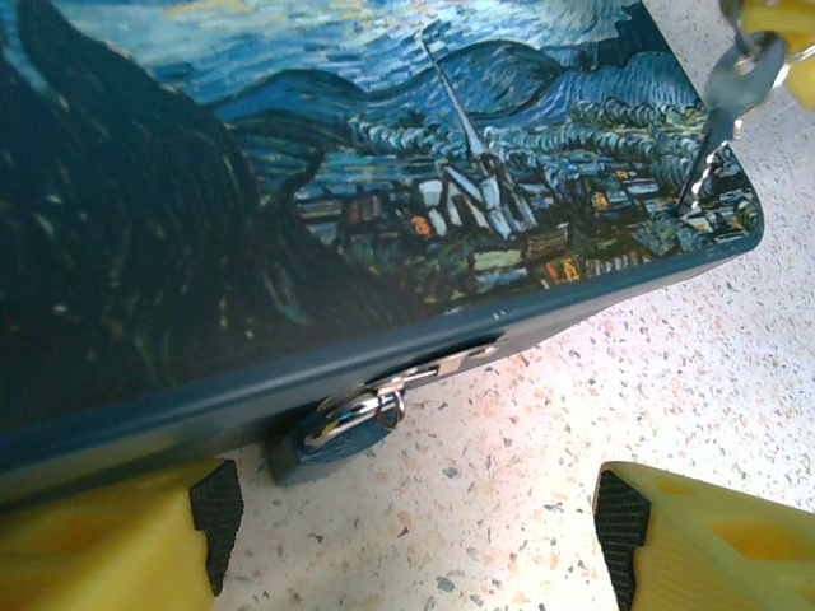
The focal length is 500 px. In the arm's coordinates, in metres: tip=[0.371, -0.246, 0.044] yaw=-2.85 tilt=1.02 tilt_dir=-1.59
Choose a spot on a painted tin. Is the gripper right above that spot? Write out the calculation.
Painted tin: at (256, 191)
Spot straight below the gripper: (356, 501)
Offset right in the image ≈ -0.041 m
Offset up in the image ≈ 0.025 m
Image right, in the arm's axes = (cos(yaw), sin(yaw)) = (cos(-2.85), sin(-2.85)) = (-0.958, -0.287)
Image up, in the arm's axes = (-sin(yaw), cos(yaw)) = (0.287, -0.958)
Move = offset right × image right + offset up × image up = -0.041 × (-0.958, -0.287) + 0.025 × (0.287, -0.958) = (0.046, -0.012) m
Target = tip + move = (0.371, -0.246) + (0.046, -0.012) = (0.417, -0.258) m
Length of the move = √(0.046² + (-0.012)²) = 0.048 m
Lined up (within 0.02 m)? 0.048 ≥ 0.02, so no
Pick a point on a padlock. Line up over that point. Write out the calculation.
Padlock: at (352, 418)
Spot straight below the gripper: (356, 501)
Offset right in the image ≈ -0.016 m
Offset up in the image ≈ 0.010 m
Image right, in the arm's axes = (cos(yaw), sin(yaw)) = (cos(-2.85), sin(-2.85)) = (-0.958, -0.287)
Image up, in the arm's axes = (-sin(yaw), cos(yaw)) = (0.287, -0.958)
Move = offset right × image right + offset up × image up = -0.016 × (-0.958, -0.287) + 0.010 × (0.287, -0.958) = (0.018, -0.005) m
Target = tip + move = (0.371, -0.246) + (0.018, -0.005) = (0.389, -0.251) m
Length of the move = √(0.018² + (-0.005)²) = 0.019 m
Lined up before moving (within 0.02 m)? 0.019 < 0.02, so yes
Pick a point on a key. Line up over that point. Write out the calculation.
Key: at (729, 108)
Spot straight below the gripper: (356, 501)
Offset right in the image ≈ 0.034 m
Offset up in the image ≈ 0.060 m
Image right, in the arm's axes = (cos(yaw), sin(yaw)) = (cos(-2.85), sin(-2.85)) = (-0.958, -0.287)
Image up, in the arm's axes = (-sin(yaw), cos(yaw)) = (0.287, -0.958)
Move = offset right × image right + offset up × image up = 0.034 × (-0.958, -0.287) + 0.060 × (0.287, -0.958) = (-0.015, -0.067) m
Target = tip + move = (0.371, -0.246) + (-0.015, -0.067) = (0.356, -0.313) m
Length of the move = √((-0.015)² + (-0.067)²) = 0.069 m
Lined up before moving (within 0.02 m)? 0.069 ≥ 0.02, so no
